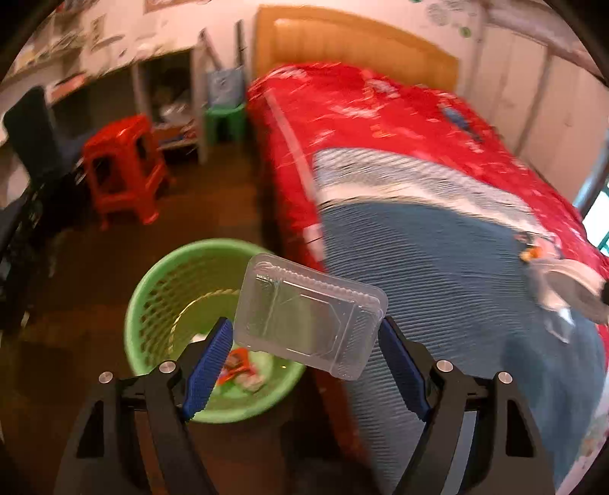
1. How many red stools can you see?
Just one
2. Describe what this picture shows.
A two-fingered gripper is in a bedroom, with a bed covered in red and blue fabric on the right, and a green basket and a red stool on the dark floor to the left.
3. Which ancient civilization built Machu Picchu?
The Inca built Machu Picchu in the 15th century.
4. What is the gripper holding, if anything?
It is holding a clear plastic container.
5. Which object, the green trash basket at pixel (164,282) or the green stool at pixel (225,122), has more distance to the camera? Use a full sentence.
Of the green trash basket at pixel (164,282) and the green stool at pixel (225,122), the camera is farther from the green stool.
